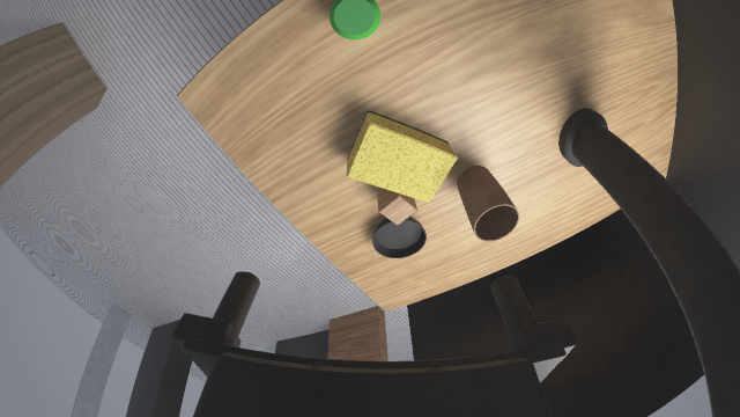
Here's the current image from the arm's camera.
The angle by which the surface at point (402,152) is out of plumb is 90°.
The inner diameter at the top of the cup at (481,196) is 56 millimeters.
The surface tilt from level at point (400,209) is 0°.
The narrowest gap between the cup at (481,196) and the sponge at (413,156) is 38 millimeters.
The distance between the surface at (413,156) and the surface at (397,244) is 184 millimeters.
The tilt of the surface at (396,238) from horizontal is 0°.
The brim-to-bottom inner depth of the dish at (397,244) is 15 millimeters.
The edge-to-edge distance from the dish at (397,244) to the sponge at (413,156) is 50 millimeters.
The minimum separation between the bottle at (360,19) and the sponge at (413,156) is 89 millimeters.
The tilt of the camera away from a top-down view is 40°.
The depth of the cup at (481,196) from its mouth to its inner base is 83 millimeters.
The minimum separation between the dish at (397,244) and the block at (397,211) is 5 millimeters.
